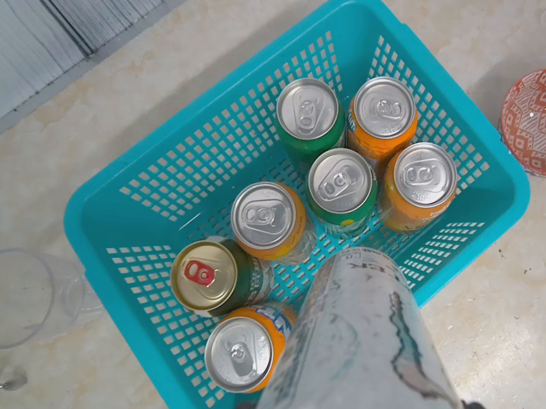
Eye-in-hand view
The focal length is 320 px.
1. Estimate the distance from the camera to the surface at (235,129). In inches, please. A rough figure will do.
~14 inches
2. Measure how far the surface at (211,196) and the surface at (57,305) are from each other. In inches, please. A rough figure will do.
~6 inches
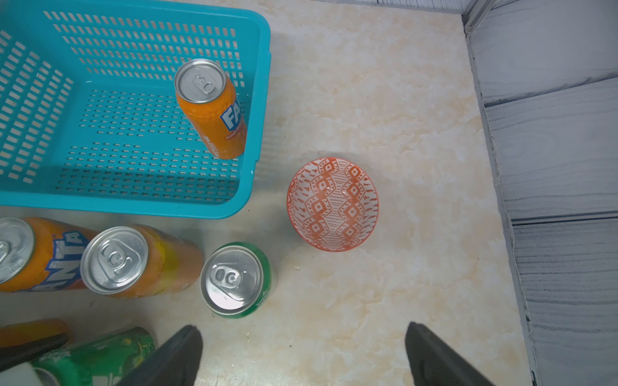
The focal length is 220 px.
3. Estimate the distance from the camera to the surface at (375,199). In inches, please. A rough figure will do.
~11 inches
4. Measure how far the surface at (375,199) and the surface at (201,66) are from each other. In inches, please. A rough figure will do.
~10 inches
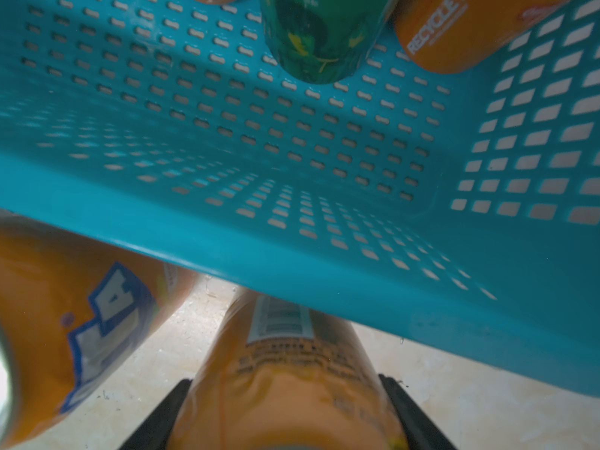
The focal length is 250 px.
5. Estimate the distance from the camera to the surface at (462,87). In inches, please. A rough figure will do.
~6 inches
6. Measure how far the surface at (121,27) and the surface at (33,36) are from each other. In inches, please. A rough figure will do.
~2 inches
